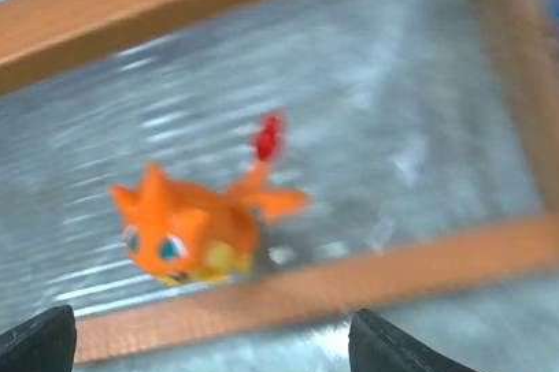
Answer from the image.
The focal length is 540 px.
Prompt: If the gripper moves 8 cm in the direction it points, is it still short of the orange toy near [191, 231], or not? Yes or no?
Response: no

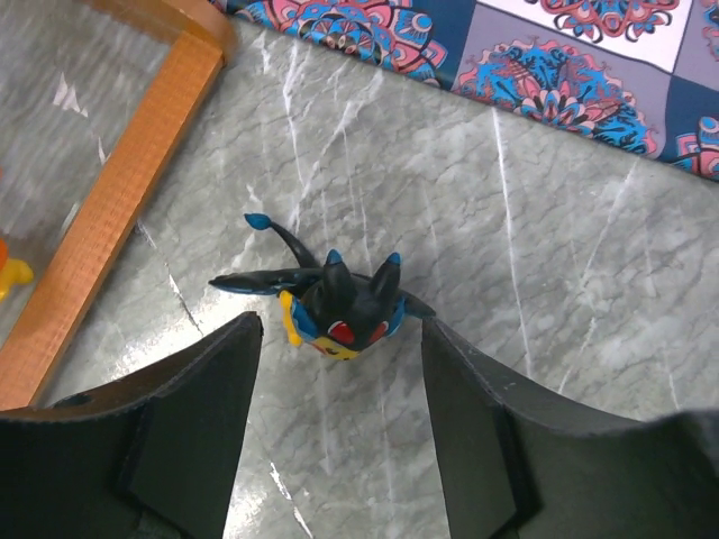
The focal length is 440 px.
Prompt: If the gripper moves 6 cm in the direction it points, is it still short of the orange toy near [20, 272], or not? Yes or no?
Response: no

